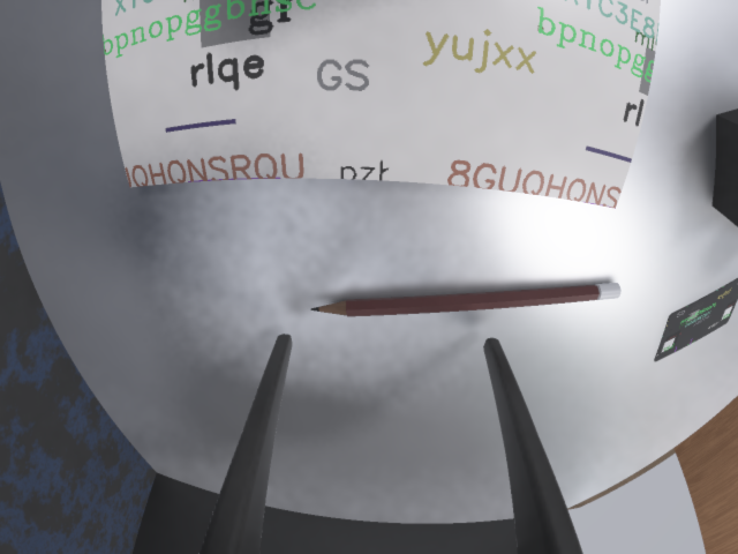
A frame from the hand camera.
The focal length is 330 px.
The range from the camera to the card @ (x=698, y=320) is 145mm.
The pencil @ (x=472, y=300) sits 132mm from the camera.
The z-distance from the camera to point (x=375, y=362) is 169mm.
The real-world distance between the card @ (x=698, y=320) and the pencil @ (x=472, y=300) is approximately 187mm.
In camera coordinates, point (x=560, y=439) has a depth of 241mm.
